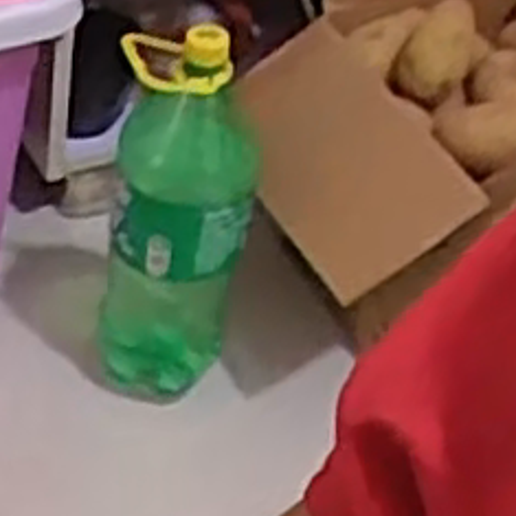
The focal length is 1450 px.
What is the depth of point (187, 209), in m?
1.046
